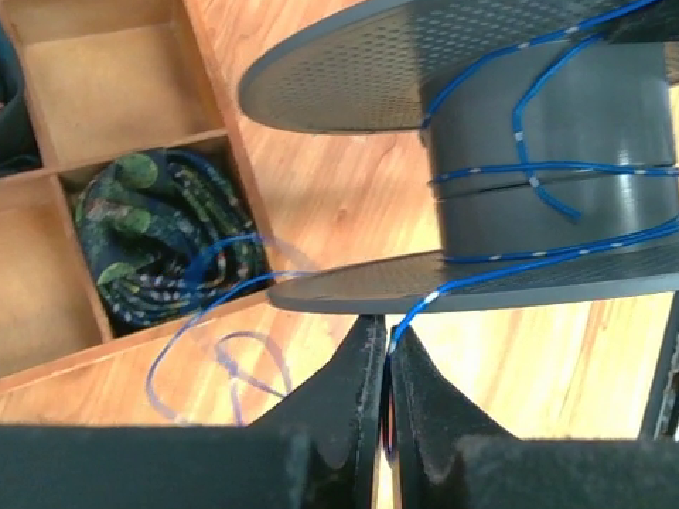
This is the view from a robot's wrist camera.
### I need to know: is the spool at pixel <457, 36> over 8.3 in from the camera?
No.

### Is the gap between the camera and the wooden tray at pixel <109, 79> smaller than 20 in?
Yes.

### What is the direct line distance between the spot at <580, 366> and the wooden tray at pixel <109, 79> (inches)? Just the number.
13.7

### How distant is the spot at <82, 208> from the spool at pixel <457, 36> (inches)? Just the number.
7.5

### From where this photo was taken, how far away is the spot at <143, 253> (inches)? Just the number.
11.3

